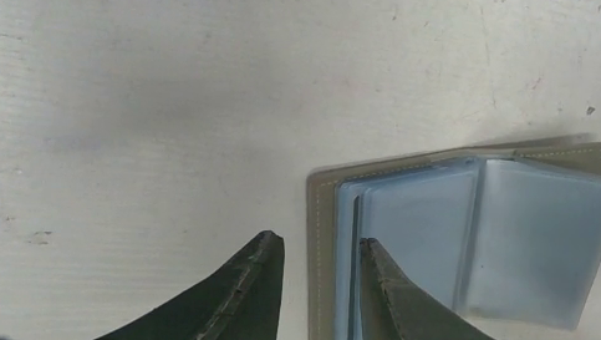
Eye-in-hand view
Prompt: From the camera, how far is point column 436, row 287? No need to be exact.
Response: 26 cm or so.

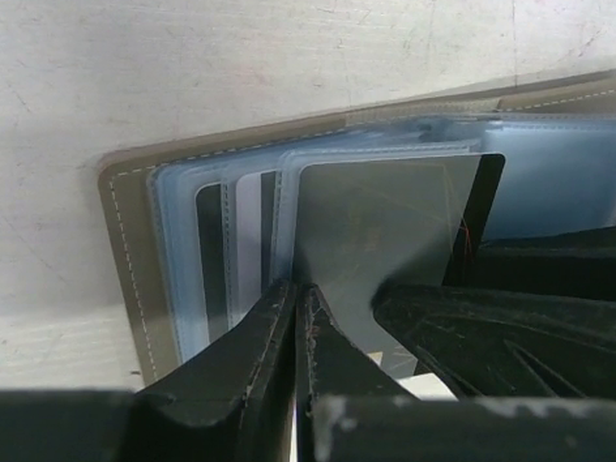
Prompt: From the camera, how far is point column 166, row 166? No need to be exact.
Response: 12 cm or so.

